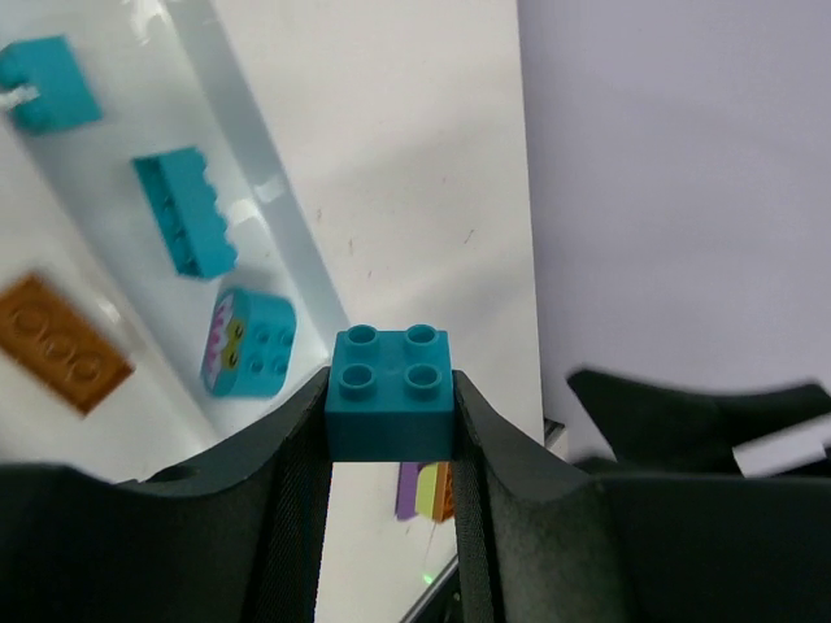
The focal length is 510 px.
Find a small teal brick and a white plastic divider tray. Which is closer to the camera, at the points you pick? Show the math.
Small teal brick: at (391, 377), depth ~ 12.8 cm
White plastic divider tray: at (162, 74), depth ~ 25.0 cm
Depths: 12.8 < 25.0
Closer: small teal brick
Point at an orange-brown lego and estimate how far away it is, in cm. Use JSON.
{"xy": [44, 334], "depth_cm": 22.1}
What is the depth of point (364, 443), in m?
0.125
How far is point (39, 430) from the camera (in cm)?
23.3
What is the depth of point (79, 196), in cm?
23.2
